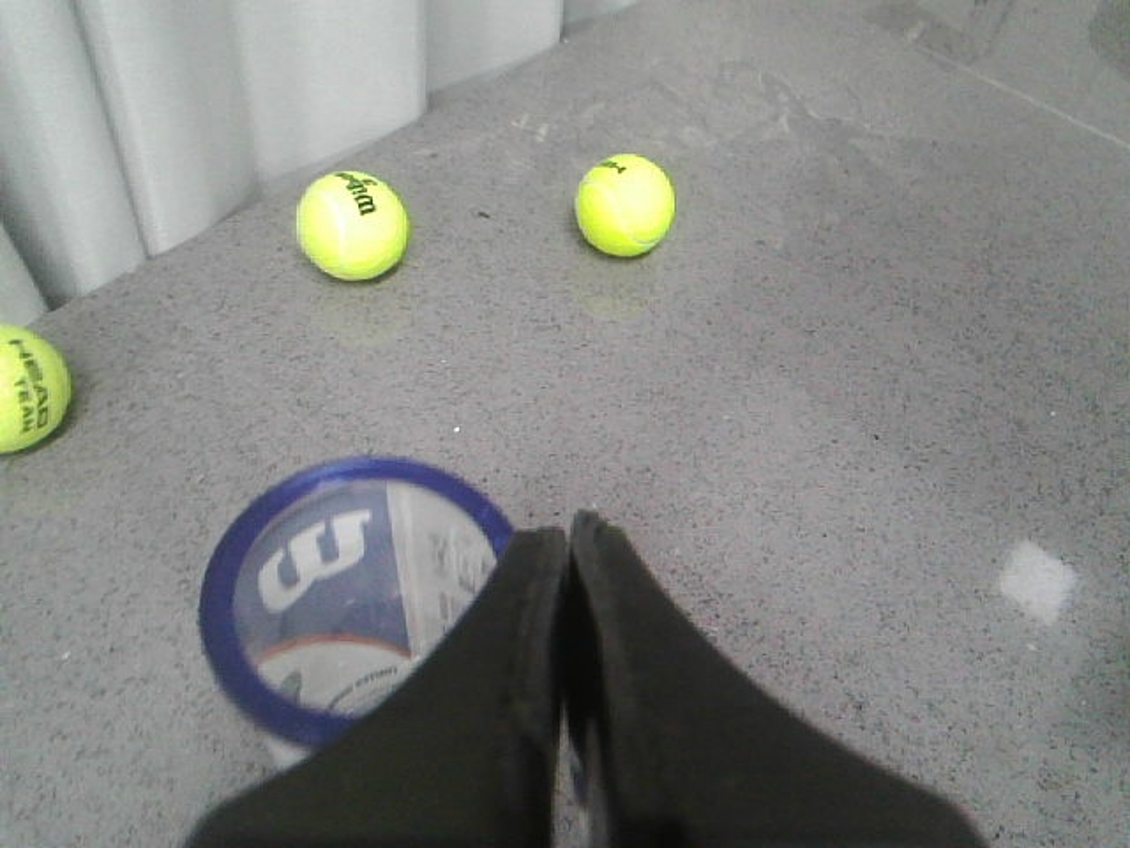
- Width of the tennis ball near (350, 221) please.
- 6.7 cm
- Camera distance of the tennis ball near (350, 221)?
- 51.9 cm
